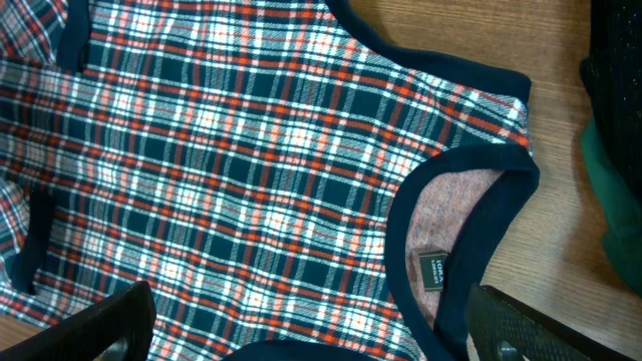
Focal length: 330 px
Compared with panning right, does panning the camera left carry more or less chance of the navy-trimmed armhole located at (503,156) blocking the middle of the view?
Less.
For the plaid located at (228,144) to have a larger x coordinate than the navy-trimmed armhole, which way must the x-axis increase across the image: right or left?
Left.
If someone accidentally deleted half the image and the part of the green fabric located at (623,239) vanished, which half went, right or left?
Right.
